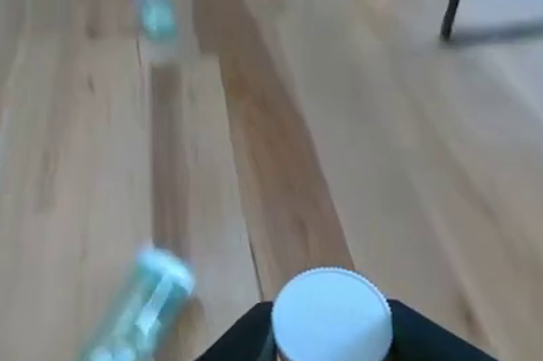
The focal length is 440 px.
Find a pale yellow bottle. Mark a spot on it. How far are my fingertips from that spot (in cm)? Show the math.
Where the fingertips would meet: at (332, 318), depth ~ 10.9 cm
Pale yellow bottle: at (331, 308), depth ~ 9.4 cm
Forward = object depth - fingertip depth = 9.4 - 10.9 = -1.5 cm
Right of the fingertips ~ -0.2 cm
Down from the fingertips ~ -0.5 cm
Straight-line distance = sqrt(forward**2 + right**2 + down**2) = sqrt((-1.5)**2 + (-0.2)**2 + (-0.5)**2) = 1.6 cm
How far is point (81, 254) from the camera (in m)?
0.20
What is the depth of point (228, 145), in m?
0.24
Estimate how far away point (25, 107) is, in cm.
25.8
